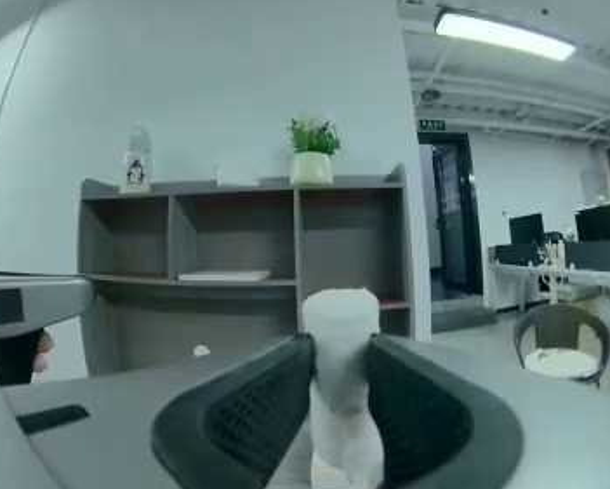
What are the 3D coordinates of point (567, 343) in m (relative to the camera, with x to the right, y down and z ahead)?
(1.488, 0.643, 1.052)

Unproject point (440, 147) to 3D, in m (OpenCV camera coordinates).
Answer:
(2.141, -1.524, 3.599)

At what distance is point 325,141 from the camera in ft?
1.880

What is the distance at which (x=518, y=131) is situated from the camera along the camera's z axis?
291.6cm

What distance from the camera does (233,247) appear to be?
713 mm

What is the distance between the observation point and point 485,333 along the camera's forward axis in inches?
100.85

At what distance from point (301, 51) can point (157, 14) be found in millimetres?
648

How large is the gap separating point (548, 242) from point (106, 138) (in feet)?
11.309

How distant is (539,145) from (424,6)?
125.32 inches

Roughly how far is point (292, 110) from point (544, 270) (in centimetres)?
276.5

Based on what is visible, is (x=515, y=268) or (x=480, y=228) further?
(x=480, y=228)

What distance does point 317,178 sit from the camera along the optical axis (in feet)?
1.891

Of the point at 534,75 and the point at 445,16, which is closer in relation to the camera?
the point at 445,16

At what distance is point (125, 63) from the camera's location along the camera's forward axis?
2.451ft

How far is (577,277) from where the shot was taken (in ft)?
5.167

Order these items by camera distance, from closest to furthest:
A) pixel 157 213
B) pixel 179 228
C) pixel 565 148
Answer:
pixel 179 228 < pixel 157 213 < pixel 565 148

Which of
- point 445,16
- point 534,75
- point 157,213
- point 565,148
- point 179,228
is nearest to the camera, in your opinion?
point 179,228

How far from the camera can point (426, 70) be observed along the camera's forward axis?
2059 millimetres

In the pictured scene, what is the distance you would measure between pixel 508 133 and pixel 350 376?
14.727 feet

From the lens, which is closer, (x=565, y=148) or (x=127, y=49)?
(x=127, y=49)

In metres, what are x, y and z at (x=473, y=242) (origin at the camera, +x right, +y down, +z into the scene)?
(2.287, 0.025, 3.128)

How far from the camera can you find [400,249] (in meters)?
0.614

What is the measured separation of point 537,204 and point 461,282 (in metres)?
1.672
